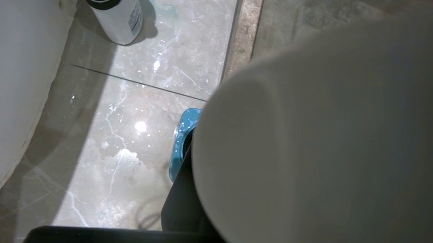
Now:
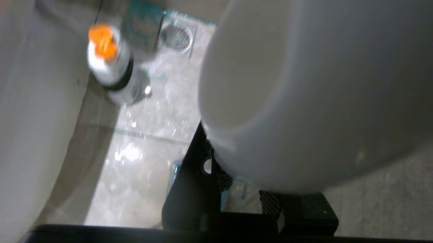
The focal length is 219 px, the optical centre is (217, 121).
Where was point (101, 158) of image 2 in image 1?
[91, 108]
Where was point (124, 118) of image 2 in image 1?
[122, 60]
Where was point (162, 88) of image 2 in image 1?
[171, 26]
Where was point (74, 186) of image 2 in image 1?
[57, 141]
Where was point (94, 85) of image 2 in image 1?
[85, 16]
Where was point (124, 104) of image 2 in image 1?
[121, 40]
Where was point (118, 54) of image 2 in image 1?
out of view
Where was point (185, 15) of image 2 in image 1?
out of view
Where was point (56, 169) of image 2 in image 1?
[33, 117]
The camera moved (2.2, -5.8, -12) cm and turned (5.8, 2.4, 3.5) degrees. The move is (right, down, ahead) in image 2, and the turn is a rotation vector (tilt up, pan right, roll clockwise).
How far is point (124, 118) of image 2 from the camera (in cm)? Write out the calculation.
Match in image 1: (122, 60)
Lens distortion: small
With the camera's turn undone = (122, 60) rotated by (-5.8, -2.4, -3.5) degrees = (110, 88)
Disparity in y = 88 − 118 = -30 px
Pixels from centre = 88 − 121 = -33 px
Depth = (focal length × move down − pixels from centre × move ahead) ÷ disparity = (219 × (-5.8) − (-33) × (-12)) ÷ (-30) = (-1270.2 − 396) ÷ (-30) = -1666.2 ÷ (-30) = 55.5 cm
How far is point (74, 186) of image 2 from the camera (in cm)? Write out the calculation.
Match in image 1: (57, 141)
Lens distortion: small
With the camera's turn undone = (57, 141) rotated by (-5.8, -2.4, -3.5) degrees = (42, 175)
Disparity in x = 42 − 74 = -32 px
Pixels from centre = 42 − 217 = -175 px
Depth = (focal length × move right − pixels from centre × move ahead) ÷ disparity = (219 × 2.2 − (-175) × (-12)) ÷ (-32) = (481.8 − 2100) ÷ (-32) = -1618.2 ÷ (-32) = 50.6 cm
